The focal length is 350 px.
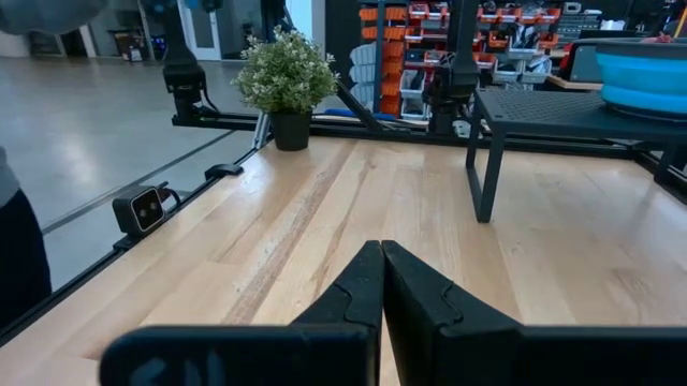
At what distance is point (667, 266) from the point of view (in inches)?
14.71

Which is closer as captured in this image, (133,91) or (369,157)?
(369,157)

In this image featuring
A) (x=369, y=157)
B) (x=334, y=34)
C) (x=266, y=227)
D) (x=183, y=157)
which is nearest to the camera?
(x=266, y=227)

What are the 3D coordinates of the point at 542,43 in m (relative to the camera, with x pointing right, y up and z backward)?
(1.194, 0.910, -2.063)

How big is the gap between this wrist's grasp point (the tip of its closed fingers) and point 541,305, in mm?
288

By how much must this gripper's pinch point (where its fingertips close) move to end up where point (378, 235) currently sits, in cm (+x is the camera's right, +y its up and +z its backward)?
(3.1, -3.3, -31.8)

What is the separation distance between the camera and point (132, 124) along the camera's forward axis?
12.372 ft

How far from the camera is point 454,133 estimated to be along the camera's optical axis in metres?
0.73

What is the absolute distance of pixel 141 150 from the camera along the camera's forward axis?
309.1 centimetres

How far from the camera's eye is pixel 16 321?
300 mm

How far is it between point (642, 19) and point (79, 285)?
214.07 inches

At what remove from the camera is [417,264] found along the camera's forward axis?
85 millimetres

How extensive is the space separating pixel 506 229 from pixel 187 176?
2.61 metres

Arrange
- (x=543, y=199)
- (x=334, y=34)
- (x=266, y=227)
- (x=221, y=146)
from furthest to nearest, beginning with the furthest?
(x=334, y=34) > (x=221, y=146) > (x=543, y=199) > (x=266, y=227)

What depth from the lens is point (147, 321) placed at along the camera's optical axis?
302 mm

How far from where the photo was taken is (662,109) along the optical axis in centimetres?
38.8

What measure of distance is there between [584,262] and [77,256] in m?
2.12

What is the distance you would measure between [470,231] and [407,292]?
39.1 cm

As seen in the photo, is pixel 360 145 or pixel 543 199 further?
pixel 360 145

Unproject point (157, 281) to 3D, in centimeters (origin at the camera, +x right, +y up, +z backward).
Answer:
(-19.1, -8.9, -34.8)

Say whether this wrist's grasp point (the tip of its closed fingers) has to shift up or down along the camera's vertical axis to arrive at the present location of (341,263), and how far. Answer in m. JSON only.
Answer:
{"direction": "down", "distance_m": 0.057}

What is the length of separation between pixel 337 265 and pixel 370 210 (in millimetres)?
129

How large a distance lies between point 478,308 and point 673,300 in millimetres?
402

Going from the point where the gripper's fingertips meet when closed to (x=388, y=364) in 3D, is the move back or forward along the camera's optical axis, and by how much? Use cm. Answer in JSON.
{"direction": "forward", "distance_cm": 15.7}

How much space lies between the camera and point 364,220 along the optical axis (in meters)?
0.46

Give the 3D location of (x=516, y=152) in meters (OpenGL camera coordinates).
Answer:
(0.349, 0.084, -0.696)
